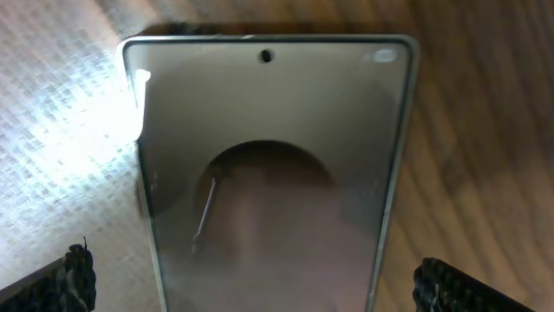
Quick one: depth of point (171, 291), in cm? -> Roughly 12.9 cm from the viewpoint.
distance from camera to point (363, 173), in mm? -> It's roughly 111 mm from the lens.
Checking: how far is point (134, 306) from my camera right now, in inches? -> Its depth is about 5.3 in.
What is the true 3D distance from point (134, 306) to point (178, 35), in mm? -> My estimate is 108 mm.
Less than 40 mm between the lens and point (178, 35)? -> no
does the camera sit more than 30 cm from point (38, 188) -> no
